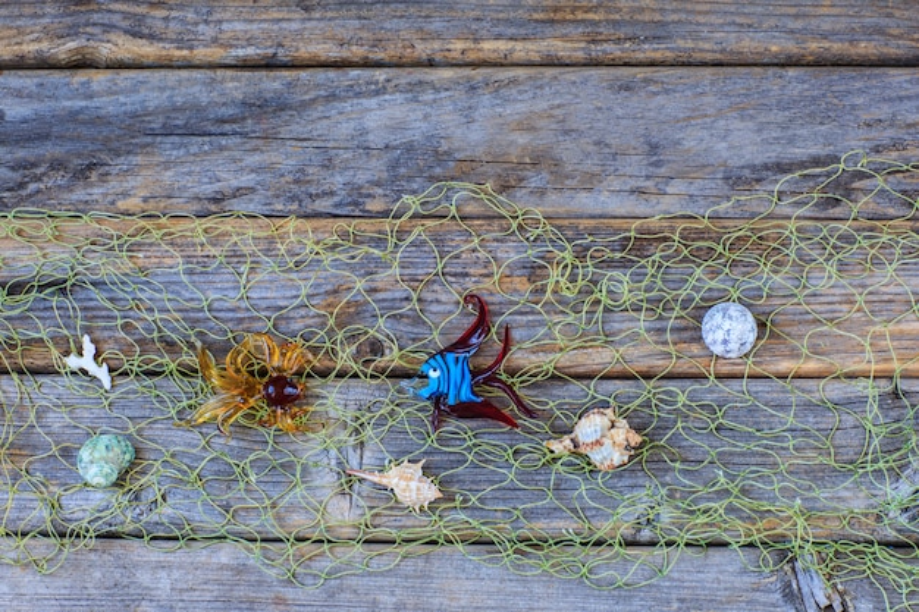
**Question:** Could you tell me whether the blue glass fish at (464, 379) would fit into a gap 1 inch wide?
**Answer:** No

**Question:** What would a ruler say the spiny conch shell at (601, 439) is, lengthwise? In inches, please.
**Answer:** 2.4

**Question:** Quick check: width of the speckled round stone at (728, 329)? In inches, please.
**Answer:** 1.4

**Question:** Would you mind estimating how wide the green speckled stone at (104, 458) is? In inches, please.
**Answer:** 1.5

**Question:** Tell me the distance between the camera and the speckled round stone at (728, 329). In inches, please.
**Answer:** 37.6

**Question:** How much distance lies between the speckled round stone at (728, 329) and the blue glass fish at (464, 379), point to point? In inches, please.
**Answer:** 6.9

